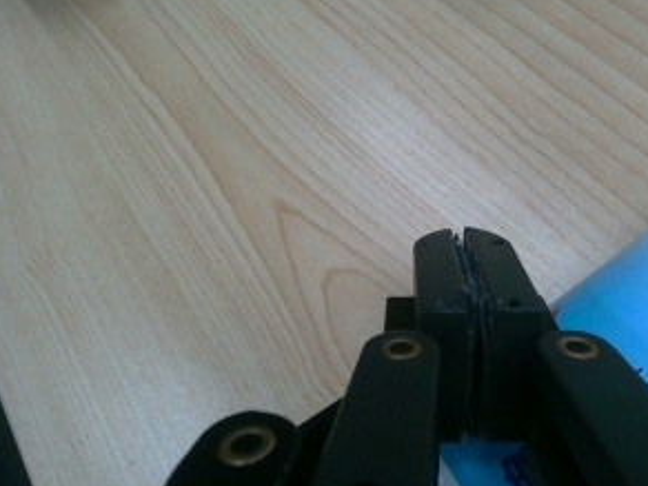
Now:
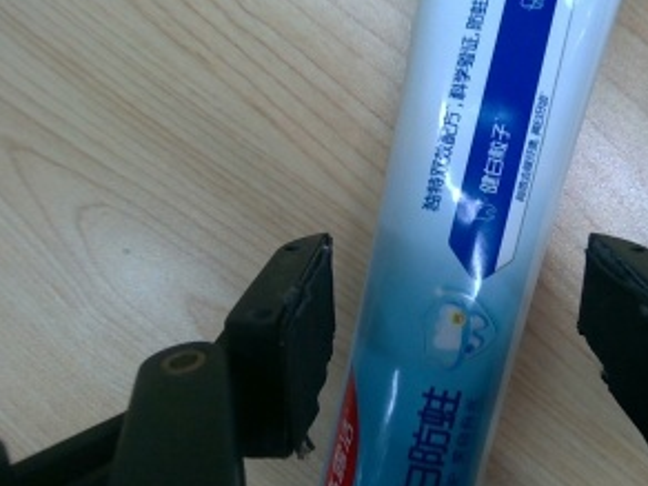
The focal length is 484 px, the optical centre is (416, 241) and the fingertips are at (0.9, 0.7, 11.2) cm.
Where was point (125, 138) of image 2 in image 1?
[393, 214]
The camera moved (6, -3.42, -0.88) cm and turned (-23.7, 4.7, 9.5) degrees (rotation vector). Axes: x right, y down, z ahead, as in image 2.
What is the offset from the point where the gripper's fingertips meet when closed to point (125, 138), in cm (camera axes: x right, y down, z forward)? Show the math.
In image 1: (393, 214)
Lens distortion: small
With the camera's turn undone = (393, 214) rotated by (23.7, -4.7, -9.5) degrees = (325, 4)
Parallax in x = 325 − 125 = 200 px
Pixels from centre = 325 − 416 = -91 px
Depth = (focal length × move right − pixels from centre × move ahead) ÷ parallax = (484 × 6 − (-91) × (-0.88)) ÷ 200 = (2904 − 80.08) ÷ 200 = 2823.92 ÷ 200 = 14.1 cm
Right of the camera = (x − centre x) × depth ÷ focal length = (125 − 416) × 14.1 ÷ 484 = -8.5 cm
Down from the camera = (y − centre y) × depth ÷ focal length = (138 − 241) × 14.1 ÷ 484 = -3.0 cm
Offset = (right, down, depth) − fingertips = (-8.5, -3.0, 14.1) − (0.9, 0.7, 11.2) = (-9.4, -3.7, 2.9) cm
Between the fingers? no
